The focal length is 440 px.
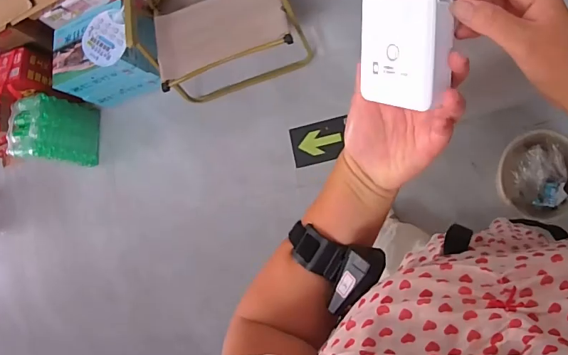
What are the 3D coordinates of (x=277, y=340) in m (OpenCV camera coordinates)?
(-0.008, 0.149, 0.379)

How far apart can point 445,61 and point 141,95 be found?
1.390 metres

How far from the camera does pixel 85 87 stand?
141.2 cm

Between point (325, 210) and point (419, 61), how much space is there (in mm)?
167

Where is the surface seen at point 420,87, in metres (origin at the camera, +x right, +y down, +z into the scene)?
(0.098, -0.064, 0.300)

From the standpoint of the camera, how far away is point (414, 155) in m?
0.358

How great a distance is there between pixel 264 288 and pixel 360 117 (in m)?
0.182

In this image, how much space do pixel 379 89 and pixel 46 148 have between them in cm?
142.8

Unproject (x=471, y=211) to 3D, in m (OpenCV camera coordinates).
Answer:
(0.526, 0.105, 1.157)

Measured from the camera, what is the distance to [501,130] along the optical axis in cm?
126.5

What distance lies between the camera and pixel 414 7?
0.934ft

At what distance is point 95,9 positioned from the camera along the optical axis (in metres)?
1.277

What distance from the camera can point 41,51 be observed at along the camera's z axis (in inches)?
54.36

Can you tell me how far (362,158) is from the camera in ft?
1.251

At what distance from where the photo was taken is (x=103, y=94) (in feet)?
4.866

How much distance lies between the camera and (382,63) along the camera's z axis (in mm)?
324
